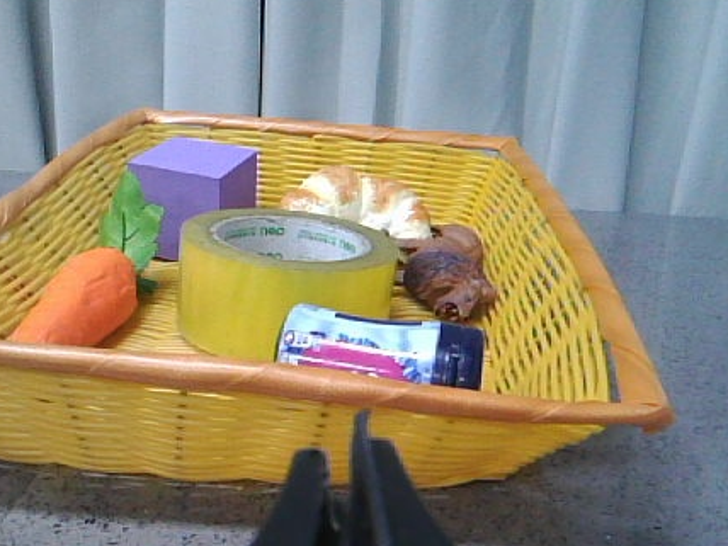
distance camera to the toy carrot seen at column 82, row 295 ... 0.383 metres.
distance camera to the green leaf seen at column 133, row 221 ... 0.458 metres.
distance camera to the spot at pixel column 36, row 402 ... 0.268 metres.
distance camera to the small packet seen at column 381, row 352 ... 0.315 metres.
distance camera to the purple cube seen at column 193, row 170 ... 0.487 metres.
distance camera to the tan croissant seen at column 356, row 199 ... 0.515 metres.
